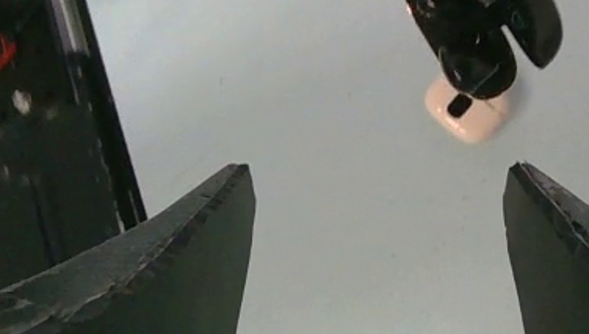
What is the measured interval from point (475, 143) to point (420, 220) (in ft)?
0.21

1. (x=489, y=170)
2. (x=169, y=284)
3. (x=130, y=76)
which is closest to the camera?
(x=169, y=284)

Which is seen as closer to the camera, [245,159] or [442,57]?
[442,57]

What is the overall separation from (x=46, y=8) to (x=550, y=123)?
40.1 centimetres

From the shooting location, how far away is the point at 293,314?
0.48m

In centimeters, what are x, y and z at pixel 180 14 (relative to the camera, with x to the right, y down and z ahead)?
(-8.7, -12.0, 53.4)

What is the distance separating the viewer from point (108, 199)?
524 millimetres

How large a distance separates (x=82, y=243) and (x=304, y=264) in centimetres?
16.8

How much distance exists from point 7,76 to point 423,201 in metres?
0.34

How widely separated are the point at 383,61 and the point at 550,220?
0.39 metres

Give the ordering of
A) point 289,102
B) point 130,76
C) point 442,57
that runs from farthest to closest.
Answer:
point 130,76, point 289,102, point 442,57

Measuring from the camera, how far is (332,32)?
498mm

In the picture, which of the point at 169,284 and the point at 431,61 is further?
the point at 431,61

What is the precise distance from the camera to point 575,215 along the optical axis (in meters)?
0.10

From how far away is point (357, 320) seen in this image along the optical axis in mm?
464

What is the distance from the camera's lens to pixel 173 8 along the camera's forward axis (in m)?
0.54

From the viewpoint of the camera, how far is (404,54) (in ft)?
1.57

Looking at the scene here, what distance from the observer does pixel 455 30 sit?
211 mm

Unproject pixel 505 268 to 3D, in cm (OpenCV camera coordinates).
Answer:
(14.0, 6.8, 44.2)

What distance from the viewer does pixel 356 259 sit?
47.0 centimetres

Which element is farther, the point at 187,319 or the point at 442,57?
the point at 442,57

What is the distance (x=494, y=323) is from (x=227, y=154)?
0.22 m

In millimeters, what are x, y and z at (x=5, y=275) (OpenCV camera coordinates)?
(-210, 78, 535)
